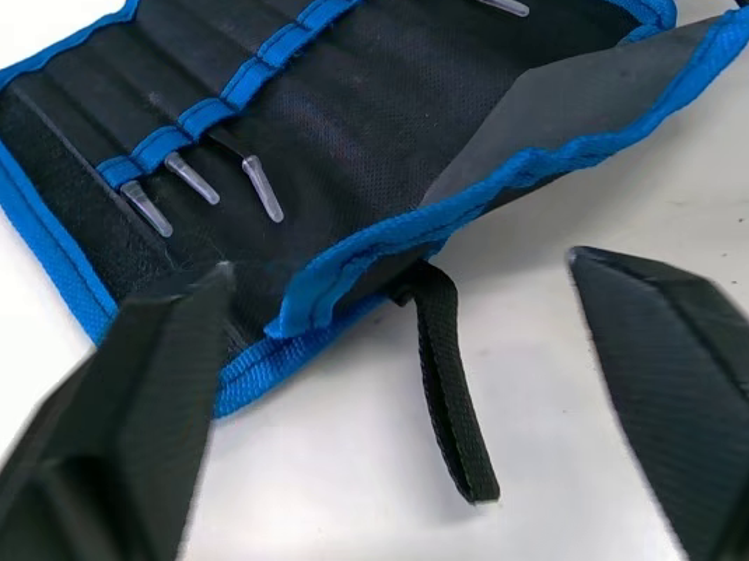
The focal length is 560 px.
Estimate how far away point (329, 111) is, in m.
0.185
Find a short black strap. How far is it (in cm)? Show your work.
Location: (452, 381)
Opposite edges: (417, 267), (487, 502)
Apparent size = sqrt((487 - 417)^2 + (502 - 267)^2) = 245 px
Real size: about 5.7 cm
Depth = focal length * real size / apparent size = 560 * 5.7 / 245 = 13.0 cm
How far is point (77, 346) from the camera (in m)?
0.156
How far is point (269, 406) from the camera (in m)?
0.142
